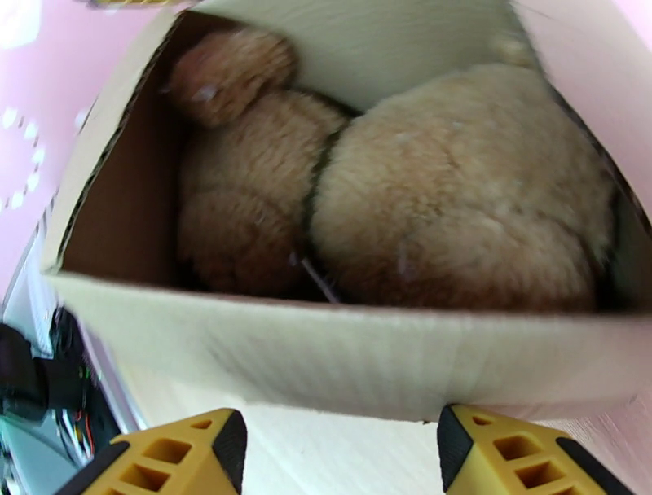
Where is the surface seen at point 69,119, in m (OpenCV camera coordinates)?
(-0.383, -0.197, 0.335)

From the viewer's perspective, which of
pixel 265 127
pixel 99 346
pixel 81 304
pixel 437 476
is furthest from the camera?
pixel 99 346

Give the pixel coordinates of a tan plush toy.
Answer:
[456,212]

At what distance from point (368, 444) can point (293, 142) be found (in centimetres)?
18.6

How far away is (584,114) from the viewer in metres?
0.21

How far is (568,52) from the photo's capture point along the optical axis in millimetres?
228

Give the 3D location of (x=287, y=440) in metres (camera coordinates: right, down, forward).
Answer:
(-0.035, 0.130, 0.213)

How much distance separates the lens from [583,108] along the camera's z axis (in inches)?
8.39

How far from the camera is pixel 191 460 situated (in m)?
0.06

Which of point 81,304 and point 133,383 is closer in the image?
point 81,304

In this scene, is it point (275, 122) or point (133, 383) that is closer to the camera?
point (275, 122)

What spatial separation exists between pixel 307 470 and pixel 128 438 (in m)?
0.18

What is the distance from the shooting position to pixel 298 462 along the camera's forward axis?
0.21m

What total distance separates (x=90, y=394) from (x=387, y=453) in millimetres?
303

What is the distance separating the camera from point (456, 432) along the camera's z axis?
7.6 cm

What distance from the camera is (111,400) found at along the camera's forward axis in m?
0.26

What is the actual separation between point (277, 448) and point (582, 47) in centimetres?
46.5

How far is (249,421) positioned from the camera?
22.3 cm
